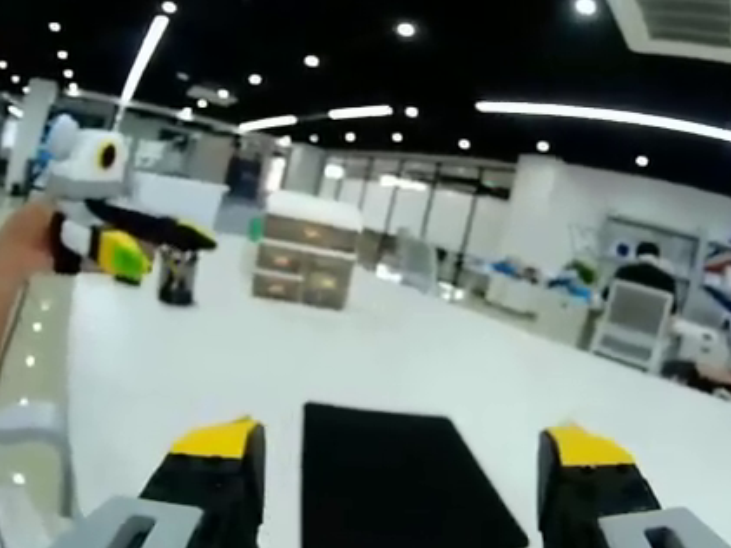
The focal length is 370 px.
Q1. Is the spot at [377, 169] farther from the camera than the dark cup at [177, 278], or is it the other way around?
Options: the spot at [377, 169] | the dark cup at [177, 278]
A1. the spot at [377, 169]

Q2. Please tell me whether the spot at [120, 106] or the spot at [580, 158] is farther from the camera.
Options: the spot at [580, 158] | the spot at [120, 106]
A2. the spot at [120, 106]

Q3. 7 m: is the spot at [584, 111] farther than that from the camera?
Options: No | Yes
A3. No

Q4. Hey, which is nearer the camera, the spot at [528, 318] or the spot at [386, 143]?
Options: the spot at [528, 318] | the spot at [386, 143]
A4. the spot at [528, 318]

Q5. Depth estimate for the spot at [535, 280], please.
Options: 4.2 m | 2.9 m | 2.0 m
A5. 2.9 m

